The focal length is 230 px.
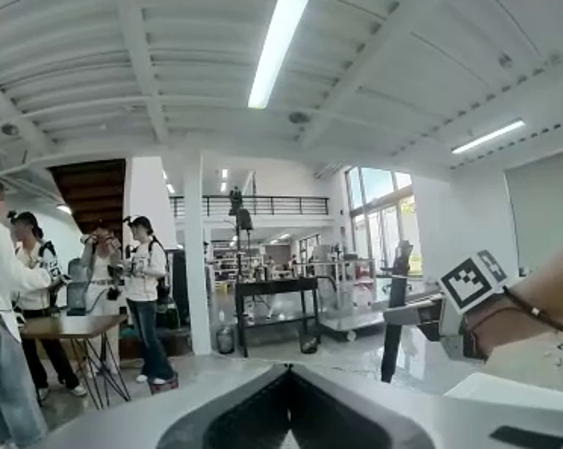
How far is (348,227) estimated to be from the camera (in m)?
5.130

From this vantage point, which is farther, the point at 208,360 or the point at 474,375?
the point at 208,360

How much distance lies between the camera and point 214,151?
305.0 centimetres

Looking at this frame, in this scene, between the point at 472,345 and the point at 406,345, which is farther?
the point at 406,345

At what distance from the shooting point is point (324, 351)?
2.349m

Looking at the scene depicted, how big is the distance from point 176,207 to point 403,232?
5.224 m

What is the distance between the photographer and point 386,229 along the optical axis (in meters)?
5.038

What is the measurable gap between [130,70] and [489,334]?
2.805m

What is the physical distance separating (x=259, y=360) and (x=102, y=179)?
11.532ft

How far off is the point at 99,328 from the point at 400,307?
4.898 feet

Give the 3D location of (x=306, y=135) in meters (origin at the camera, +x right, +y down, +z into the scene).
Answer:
(0.346, -1.268, 3.150)

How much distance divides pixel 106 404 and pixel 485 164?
22.146 feet

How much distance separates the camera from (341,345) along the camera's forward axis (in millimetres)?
2471

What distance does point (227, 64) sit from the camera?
6.356ft

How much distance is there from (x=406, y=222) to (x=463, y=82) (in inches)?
140.49

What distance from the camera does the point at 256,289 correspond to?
2.501 m

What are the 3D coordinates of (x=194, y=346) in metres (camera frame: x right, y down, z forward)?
(-1.073, 1.471, 2.437)

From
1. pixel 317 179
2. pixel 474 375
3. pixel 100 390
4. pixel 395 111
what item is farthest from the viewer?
pixel 317 179

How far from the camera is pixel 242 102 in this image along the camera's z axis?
7.902ft

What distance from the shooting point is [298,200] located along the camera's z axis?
5.282 m

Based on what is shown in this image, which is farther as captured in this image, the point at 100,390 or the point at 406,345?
the point at 406,345

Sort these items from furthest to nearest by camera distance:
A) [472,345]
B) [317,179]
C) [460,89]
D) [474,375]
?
[317,179] → [460,89] → [474,375] → [472,345]

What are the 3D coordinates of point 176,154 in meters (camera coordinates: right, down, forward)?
(-1.408, -0.958, 2.911)
